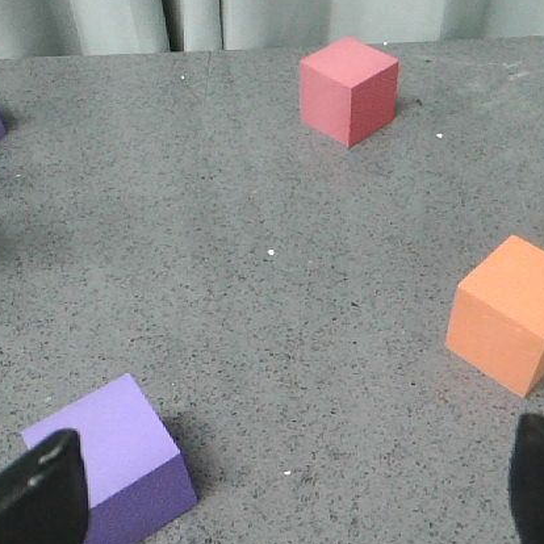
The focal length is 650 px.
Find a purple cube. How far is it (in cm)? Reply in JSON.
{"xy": [136, 472], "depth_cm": 31.3}
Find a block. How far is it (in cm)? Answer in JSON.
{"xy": [522, 305], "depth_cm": 37.3}
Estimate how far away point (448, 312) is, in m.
0.45
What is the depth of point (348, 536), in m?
0.35
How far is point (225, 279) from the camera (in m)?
0.47
